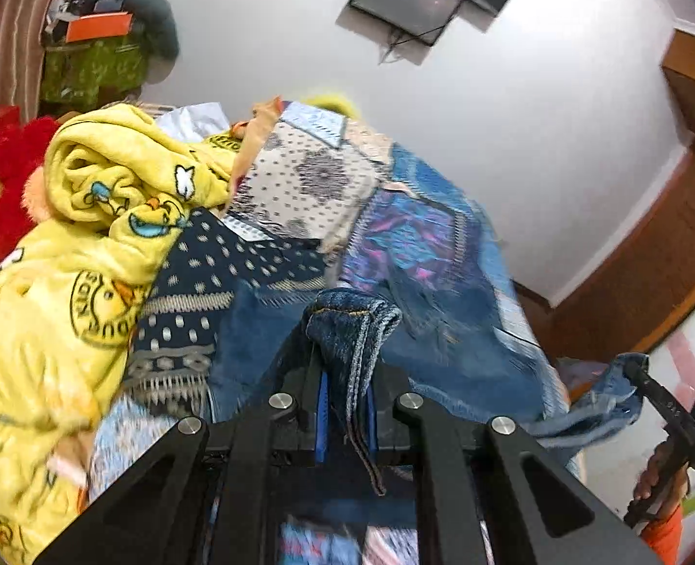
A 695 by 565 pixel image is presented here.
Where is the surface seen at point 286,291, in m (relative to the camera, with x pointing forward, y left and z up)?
(0.353, 0.073, -0.010)

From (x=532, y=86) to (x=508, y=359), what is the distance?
4.509 ft

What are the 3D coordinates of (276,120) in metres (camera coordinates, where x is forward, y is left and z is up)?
(0.461, 0.126, 0.284)

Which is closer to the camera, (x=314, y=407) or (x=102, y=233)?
(x=314, y=407)

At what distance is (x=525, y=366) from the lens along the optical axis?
0.410m

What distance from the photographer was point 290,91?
113.7cm

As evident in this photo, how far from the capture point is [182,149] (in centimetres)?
34.5

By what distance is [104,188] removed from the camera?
0.229m

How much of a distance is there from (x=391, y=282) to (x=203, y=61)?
138.5cm

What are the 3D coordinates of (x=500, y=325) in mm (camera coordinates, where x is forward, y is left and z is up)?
(573, -325, -93)

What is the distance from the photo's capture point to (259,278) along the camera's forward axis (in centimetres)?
34.6

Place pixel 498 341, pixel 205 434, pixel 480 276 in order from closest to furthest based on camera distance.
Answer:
pixel 205 434, pixel 498 341, pixel 480 276

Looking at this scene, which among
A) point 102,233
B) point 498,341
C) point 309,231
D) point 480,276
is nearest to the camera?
point 102,233

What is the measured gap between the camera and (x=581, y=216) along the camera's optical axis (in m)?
1.485

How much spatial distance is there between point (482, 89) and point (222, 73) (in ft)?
3.975

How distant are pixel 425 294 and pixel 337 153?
302 mm

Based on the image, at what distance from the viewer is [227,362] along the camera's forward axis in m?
0.244

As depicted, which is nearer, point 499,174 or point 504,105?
point 504,105

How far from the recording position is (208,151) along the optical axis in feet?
1.301

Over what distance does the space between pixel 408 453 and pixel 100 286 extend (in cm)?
30.7

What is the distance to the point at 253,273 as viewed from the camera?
343 millimetres

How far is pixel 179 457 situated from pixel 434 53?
143.9 cm

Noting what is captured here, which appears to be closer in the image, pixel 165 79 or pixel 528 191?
pixel 165 79
